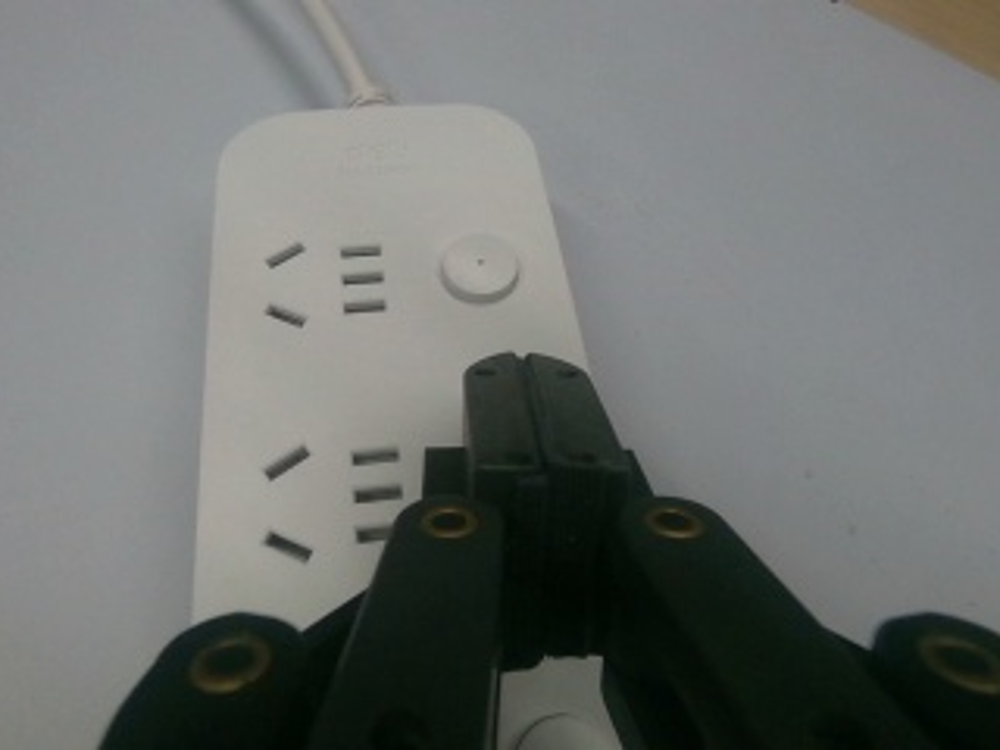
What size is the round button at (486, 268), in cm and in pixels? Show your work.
Actual size ≈ 1.4 cm
Edges: (442, 268), (517, 268)
Apparent size = 517 - 442 = 75 px
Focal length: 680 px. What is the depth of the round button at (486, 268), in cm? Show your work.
Depth = focal length * actual size / apparent size = 680 * 1.4 / 75 = 12.7 cm
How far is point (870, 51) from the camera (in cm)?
21.1
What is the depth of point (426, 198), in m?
0.134
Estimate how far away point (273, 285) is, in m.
0.123
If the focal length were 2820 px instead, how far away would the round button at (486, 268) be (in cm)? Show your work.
Depth = focal length * actual size / apparent size = 2820 * 1.4 / 75 = 52.6 cm
